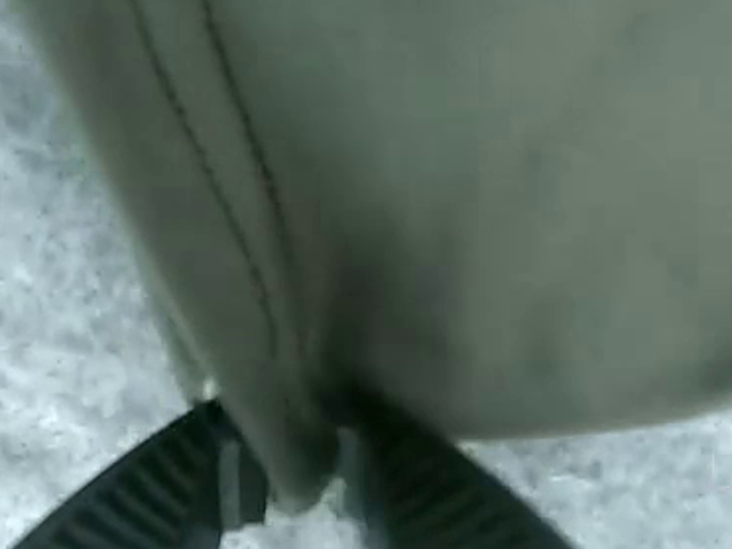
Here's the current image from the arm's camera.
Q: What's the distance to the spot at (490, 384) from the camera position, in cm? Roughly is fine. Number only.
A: 13
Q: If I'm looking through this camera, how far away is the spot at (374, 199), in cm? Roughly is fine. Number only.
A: 12
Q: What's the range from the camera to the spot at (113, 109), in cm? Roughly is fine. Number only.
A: 11
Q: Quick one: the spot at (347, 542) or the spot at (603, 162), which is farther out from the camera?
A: spot at (347, 542)
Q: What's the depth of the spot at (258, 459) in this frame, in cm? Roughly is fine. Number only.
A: 13
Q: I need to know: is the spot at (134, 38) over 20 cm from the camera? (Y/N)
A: N
